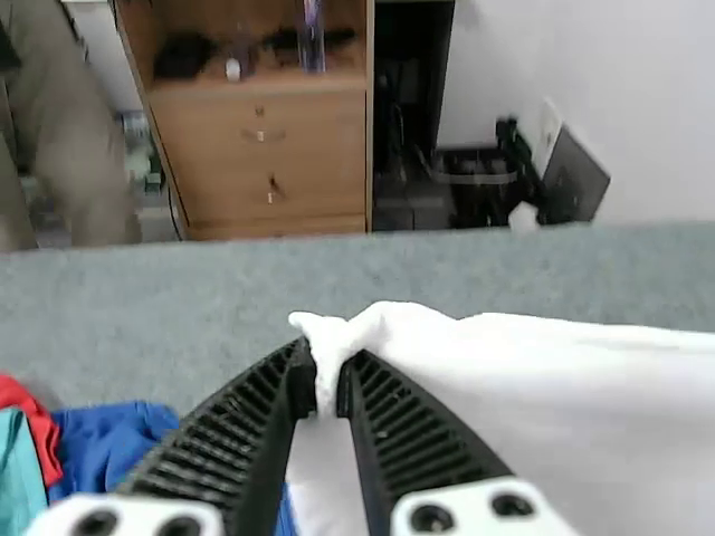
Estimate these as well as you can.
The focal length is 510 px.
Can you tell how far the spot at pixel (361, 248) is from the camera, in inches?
Estimated at 22.8 in.
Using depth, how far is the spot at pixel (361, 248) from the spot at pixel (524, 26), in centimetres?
Close to 109.9 cm.
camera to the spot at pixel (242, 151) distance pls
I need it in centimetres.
About 123.7 cm from the camera.
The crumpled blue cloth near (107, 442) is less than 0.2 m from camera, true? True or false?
False
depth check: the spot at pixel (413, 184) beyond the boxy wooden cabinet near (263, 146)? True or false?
True
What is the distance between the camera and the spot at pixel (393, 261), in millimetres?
It's roughly 559 mm from the lens.
